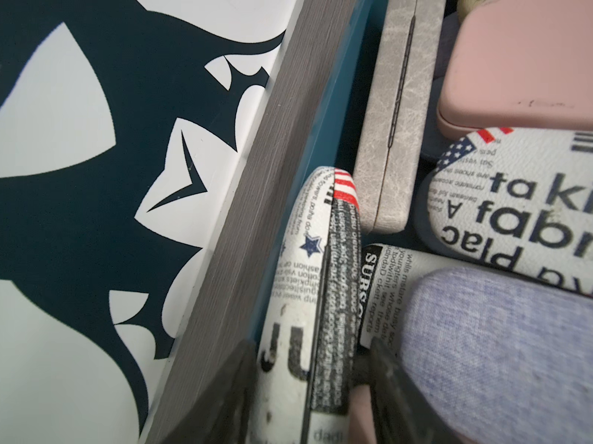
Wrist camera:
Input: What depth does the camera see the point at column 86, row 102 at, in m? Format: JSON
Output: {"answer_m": 0.20}
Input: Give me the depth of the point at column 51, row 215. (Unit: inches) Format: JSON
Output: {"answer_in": 8}
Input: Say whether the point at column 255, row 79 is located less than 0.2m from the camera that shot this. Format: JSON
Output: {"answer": false}
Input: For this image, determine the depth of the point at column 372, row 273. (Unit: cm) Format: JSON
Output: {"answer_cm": 15}
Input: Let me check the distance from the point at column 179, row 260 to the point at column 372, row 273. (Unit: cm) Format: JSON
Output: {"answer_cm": 22}
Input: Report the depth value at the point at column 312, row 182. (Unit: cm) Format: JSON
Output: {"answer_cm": 10}
